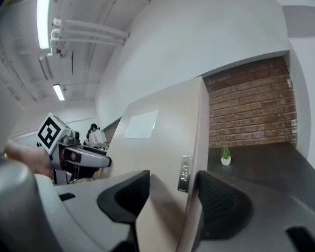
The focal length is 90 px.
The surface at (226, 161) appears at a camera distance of 446 mm.
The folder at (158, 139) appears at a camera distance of 123 mm.
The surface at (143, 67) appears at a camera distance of 1112 mm.
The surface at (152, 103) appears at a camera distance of 163 mm.
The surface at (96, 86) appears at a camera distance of 3267 mm.
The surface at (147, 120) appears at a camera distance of 152 mm.
